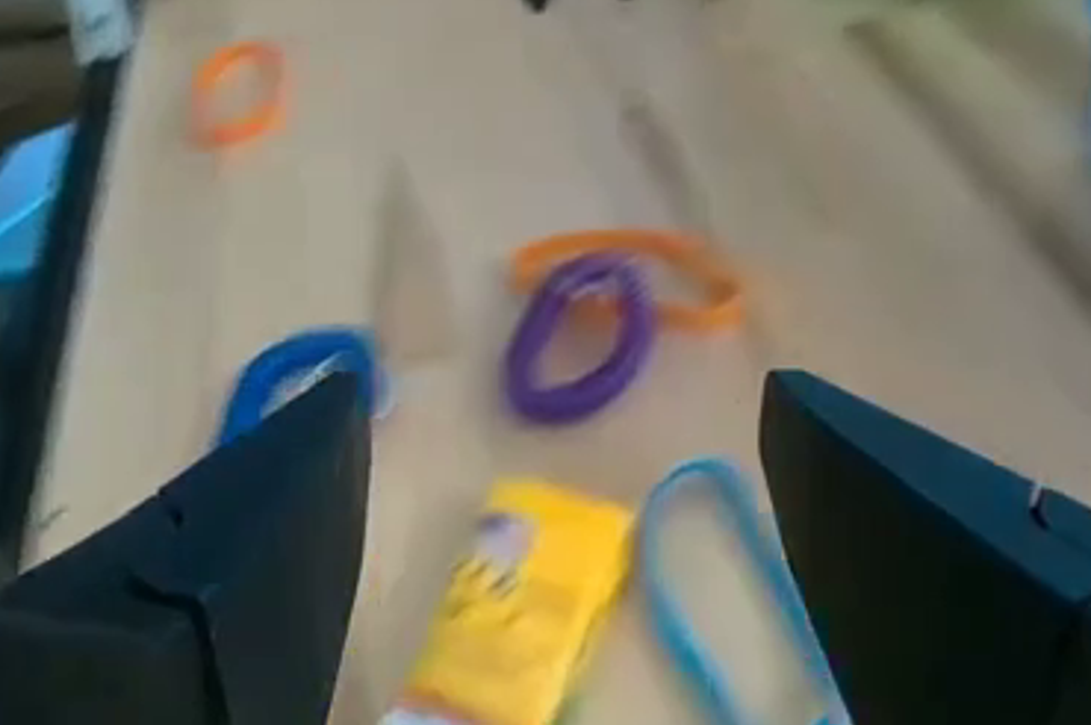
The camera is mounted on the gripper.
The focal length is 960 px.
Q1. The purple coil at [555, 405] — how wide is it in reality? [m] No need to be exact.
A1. roughly 0.04 m

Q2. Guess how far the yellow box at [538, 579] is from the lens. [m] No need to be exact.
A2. 0.23 m.

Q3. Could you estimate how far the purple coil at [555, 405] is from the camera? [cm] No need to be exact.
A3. It's about 28 cm away.

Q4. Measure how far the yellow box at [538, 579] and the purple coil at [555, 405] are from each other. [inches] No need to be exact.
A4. Around 2 in, point to point.

